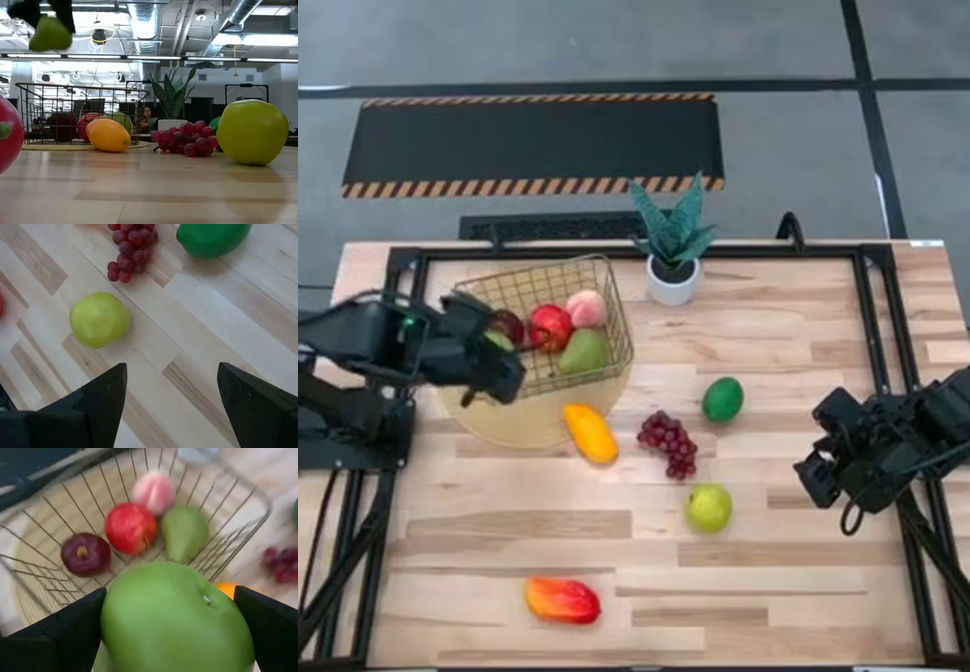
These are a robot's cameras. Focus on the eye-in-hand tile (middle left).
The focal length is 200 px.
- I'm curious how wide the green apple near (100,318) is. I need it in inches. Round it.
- 3 inches
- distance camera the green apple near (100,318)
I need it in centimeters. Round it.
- 25 centimeters
